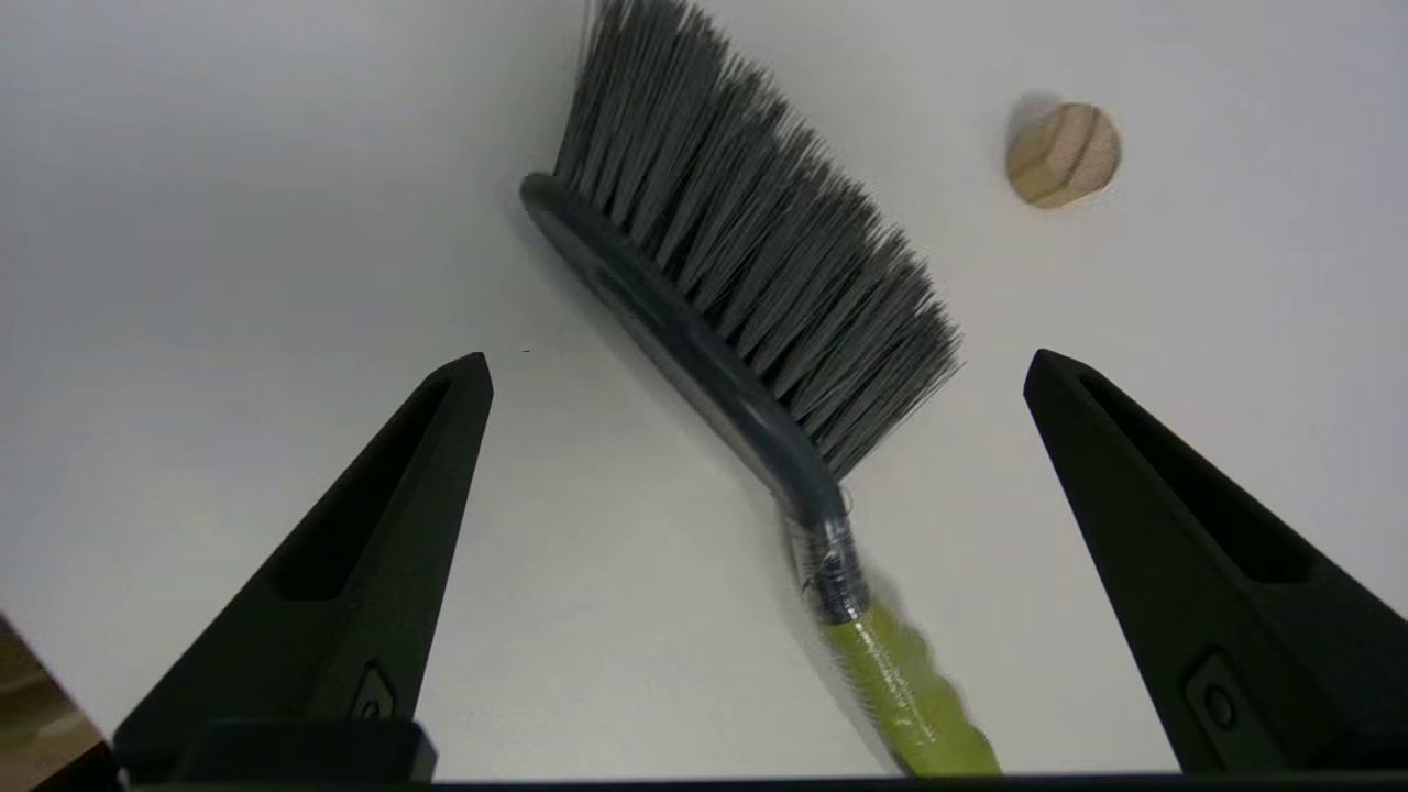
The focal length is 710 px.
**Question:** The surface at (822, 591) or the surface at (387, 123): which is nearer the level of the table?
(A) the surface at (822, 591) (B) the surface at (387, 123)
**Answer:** (B) the surface at (387, 123)

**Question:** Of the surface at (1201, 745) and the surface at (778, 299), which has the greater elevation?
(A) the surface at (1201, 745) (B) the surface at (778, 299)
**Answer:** (A) the surface at (1201, 745)

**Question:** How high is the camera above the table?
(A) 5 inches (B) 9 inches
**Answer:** (B) 9 inches

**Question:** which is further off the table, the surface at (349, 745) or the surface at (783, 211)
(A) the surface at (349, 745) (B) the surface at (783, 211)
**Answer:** (A) the surface at (349, 745)

